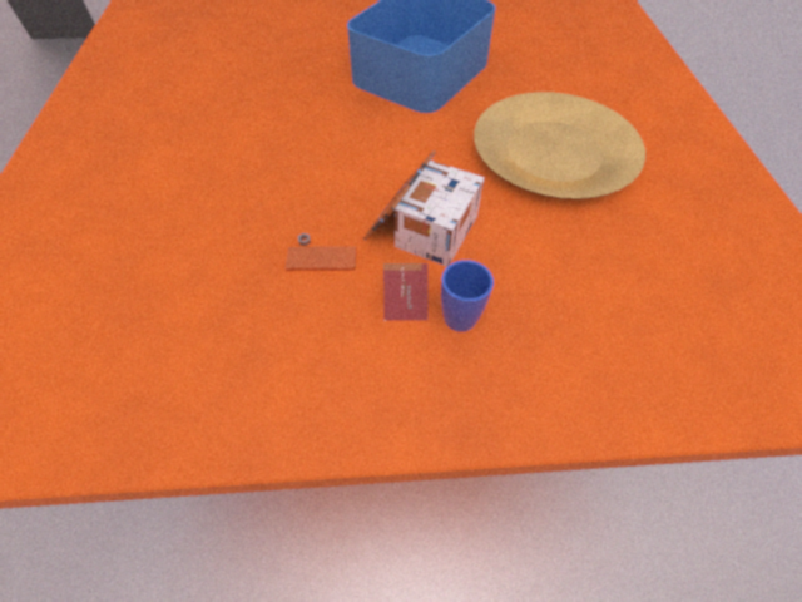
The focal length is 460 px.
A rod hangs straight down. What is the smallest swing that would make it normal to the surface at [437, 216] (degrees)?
2

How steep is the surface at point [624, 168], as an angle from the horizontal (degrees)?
20

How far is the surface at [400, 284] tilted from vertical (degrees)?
48

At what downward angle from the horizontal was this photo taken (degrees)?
55

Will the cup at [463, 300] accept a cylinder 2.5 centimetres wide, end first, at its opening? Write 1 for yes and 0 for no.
1

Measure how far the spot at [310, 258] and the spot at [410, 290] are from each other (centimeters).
12.0

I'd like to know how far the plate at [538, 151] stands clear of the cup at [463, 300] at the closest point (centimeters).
16.6

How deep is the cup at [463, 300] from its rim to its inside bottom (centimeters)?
6.1

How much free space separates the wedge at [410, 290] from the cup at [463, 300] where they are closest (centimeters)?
1.5

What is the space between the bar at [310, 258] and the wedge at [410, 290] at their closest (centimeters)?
3.8

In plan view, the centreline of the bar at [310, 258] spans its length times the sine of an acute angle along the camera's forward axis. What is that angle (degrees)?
1

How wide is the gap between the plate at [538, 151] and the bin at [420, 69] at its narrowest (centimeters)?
6.7

